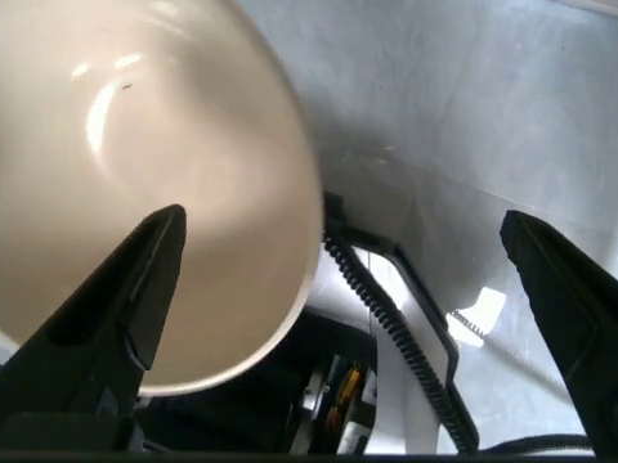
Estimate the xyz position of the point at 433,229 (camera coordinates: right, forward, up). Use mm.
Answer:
(207, 701, 3)

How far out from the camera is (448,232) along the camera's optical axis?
2.282ft

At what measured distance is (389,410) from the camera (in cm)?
52.8

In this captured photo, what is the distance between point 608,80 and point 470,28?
0.684 feet

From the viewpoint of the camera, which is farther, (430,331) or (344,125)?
(344,125)

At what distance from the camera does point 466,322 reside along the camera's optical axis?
2.396ft

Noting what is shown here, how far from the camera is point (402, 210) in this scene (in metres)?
0.70

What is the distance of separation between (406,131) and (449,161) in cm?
8.4

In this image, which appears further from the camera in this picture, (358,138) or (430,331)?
(358,138)

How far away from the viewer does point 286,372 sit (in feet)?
1.83

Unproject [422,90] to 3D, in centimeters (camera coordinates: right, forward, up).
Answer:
(17.6, 64.8, 21.8)

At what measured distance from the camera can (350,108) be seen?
0.68 metres

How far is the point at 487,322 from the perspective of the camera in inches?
28.37

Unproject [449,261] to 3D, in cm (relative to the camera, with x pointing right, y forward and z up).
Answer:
(23.7, 70.9, -5.1)

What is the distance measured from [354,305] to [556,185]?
39.2cm

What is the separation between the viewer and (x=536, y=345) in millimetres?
707

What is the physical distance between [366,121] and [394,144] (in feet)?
0.19

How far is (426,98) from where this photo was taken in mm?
650

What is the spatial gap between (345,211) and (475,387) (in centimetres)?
40.0

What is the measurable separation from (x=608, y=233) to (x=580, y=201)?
2.63 inches
